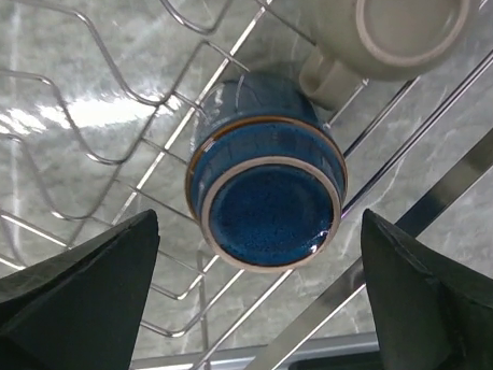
Cutting a strip off one side of this photo to lose the dark blue mug at (269,187) but keep the olive-grey mug at (393,0), which side should I cut, left or right?
Left

If the column index for the olive-grey mug at (393,0) were accidentally copied from the dark blue mug at (269,187), would it be too small or too large, with columns numbered left to right?
Too small

Counting pixel rows from the top of the image, which of the olive-grey mug at (393,0) or the dark blue mug at (269,187) has the higher row index?
The dark blue mug

